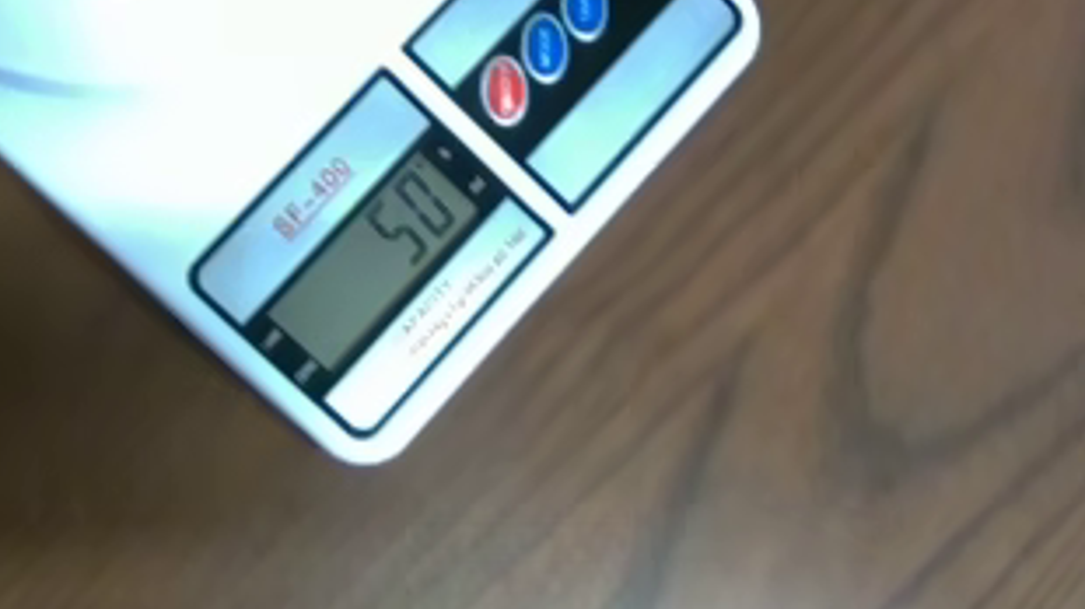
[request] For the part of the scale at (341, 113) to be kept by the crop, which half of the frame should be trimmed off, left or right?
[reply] Right
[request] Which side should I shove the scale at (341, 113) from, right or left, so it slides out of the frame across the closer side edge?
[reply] Right
